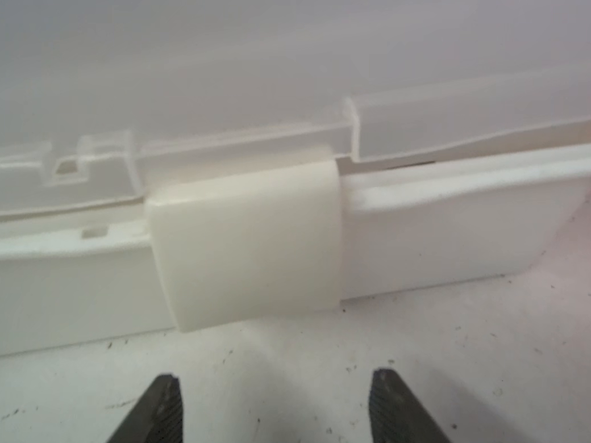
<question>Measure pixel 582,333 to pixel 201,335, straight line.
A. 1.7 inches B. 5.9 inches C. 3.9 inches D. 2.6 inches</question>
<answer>B</answer>
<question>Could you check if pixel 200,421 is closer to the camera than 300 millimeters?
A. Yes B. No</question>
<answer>A</answer>
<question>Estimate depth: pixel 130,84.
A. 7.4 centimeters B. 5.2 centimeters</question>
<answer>A</answer>
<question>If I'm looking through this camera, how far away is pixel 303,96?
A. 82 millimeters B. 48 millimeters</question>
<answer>A</answer>
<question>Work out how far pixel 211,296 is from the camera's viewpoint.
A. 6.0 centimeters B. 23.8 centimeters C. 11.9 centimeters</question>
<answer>C</answer>
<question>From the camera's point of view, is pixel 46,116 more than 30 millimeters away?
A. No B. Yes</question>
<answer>B</answer>
